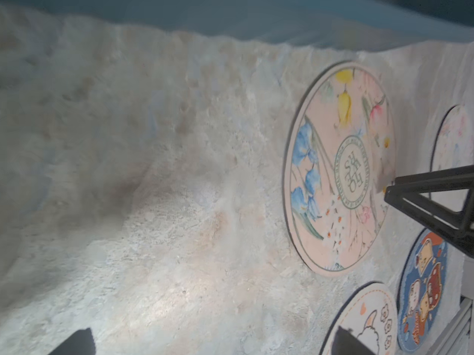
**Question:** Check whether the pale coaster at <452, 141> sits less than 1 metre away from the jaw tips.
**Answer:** Yes.

